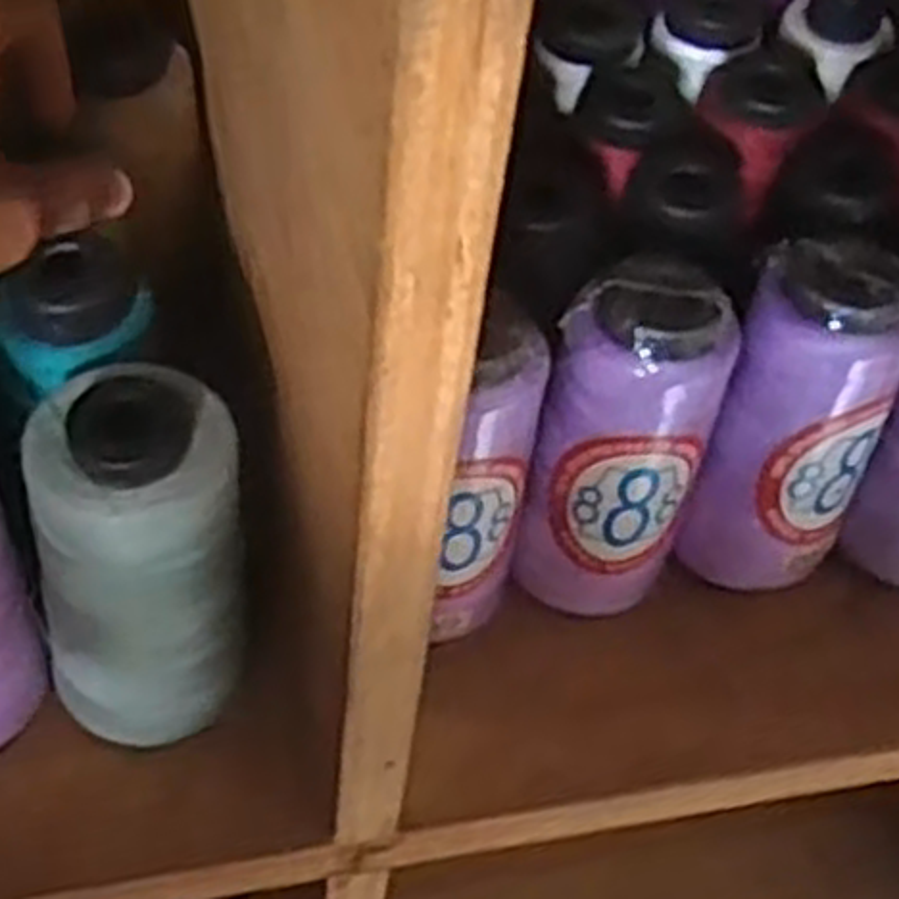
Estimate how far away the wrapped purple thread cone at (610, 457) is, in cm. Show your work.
Endpoints: (675, 259), (555, 610)
Physical size ≈ 10.3 cm
Size in pixels = sqrt((675 - 555)^2 + (610 - 259)^2) = 371 px
Focal length ≈ 1370 px
Distance from the camera = focal length * physical size / size in pixels = 1370 * 10.3 / 371 = 38.0 cm
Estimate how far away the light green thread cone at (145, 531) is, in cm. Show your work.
Endpoints: (126, 363), (141, 747)
Physical size ≈ 9.8 cm
Size in pixels = sqrt((141 - 126)^2 + (747 - 363)^2) = 384 px
Distance from the camera = focal length * physical size / size in pixels = 1370 * 9.8 / 384 = 35.0 cm
